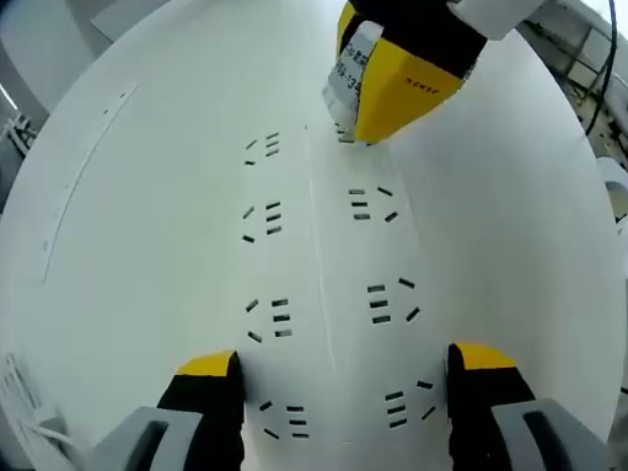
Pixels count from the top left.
From the camera, the point at (133, 209) is more distant than the point at (414, 411) by 9.2 centimeters.
The strip at (323, 293) has a depth from the camera of 10.0 centimeters.
The z-distance from the camera to the point at (408, 70) is 6.7 centimeters.
The camera sees the point at (429, 213) at a depth of 13.9 centimeters.
The range from the camera to the point at (247, 274) is 11.2 centimeters.
